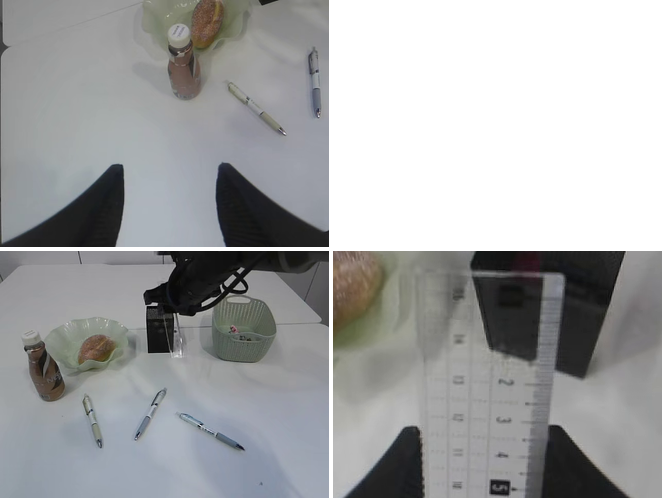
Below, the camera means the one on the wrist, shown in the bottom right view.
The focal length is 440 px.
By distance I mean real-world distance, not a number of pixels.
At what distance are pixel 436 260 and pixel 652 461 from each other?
21.4cm

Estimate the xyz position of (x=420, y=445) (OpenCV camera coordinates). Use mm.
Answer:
(-18, 17, 107)

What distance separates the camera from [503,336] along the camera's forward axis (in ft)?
0.30

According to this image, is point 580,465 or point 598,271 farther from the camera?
point 598,271

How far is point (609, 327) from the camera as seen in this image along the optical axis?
1.048 ft

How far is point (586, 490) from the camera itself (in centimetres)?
8.6

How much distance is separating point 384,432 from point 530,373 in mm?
230

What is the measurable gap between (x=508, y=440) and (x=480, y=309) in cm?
3.3

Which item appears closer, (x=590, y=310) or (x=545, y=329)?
(x=545, y=329)

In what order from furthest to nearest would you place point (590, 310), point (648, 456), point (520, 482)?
point (648, 456) > point (590, 310) > point (520, 482)

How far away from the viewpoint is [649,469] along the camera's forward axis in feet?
0.94

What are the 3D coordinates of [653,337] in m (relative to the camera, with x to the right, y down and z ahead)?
(0.109, -0.027, 0.314)

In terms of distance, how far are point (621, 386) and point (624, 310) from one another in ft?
0.19

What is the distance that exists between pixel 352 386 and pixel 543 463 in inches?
9.55

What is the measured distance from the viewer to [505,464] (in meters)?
0.11

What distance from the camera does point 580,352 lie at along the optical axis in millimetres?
266

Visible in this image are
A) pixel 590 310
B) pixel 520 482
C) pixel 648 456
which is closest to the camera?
pixel 520 482

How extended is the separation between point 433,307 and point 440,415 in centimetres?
2.6

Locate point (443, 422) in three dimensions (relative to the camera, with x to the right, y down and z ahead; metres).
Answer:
(-0.012, 0.011, 0.104)

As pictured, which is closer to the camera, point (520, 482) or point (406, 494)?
point (406, 494)

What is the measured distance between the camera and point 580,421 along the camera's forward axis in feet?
0.98

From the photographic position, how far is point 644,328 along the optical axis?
317 mm

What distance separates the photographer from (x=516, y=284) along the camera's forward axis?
3.41 inches
